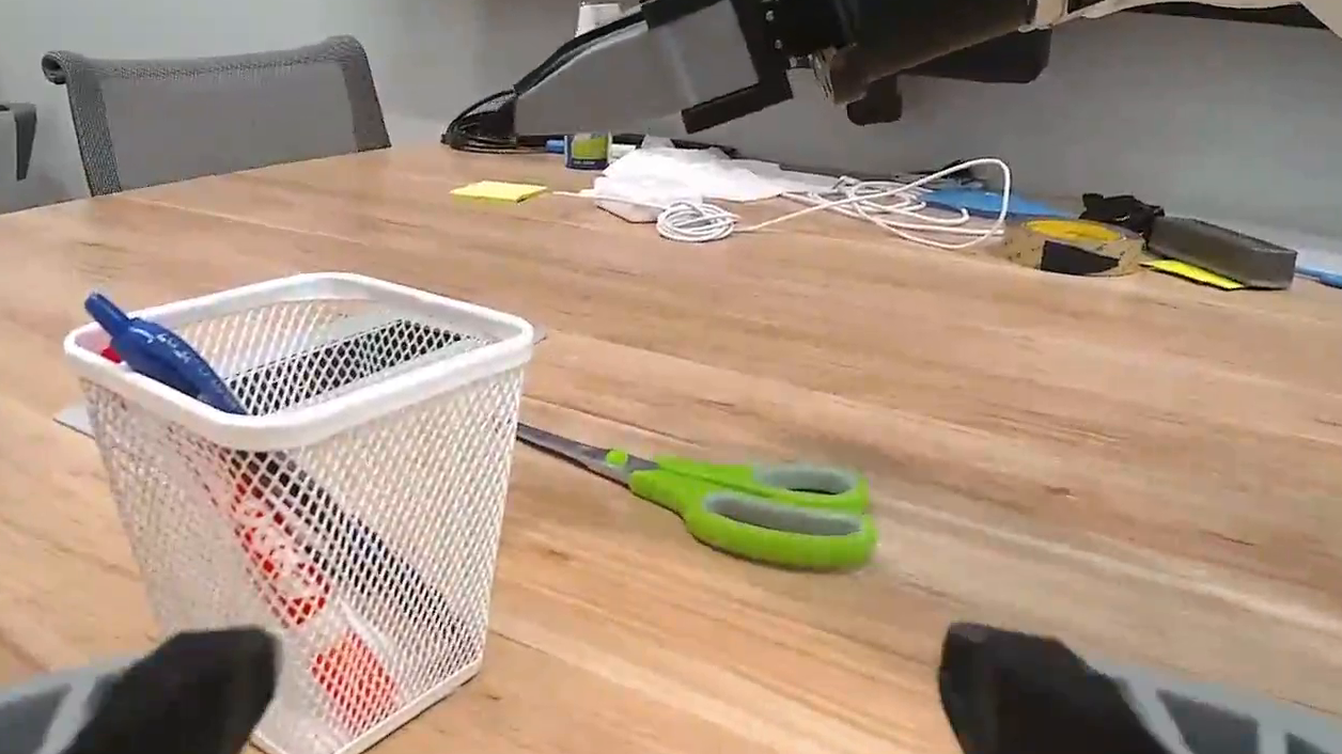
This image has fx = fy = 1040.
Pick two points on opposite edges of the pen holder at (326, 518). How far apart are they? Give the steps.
Actual size ≈ 13.7 cm
Edge pixels: (279, 279), (420, 711)
Apparent size = √((420 - 279)² + (711 - 279)²) = 454 px
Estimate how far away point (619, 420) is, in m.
0.509
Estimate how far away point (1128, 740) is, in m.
0.078
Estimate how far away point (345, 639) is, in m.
0.257
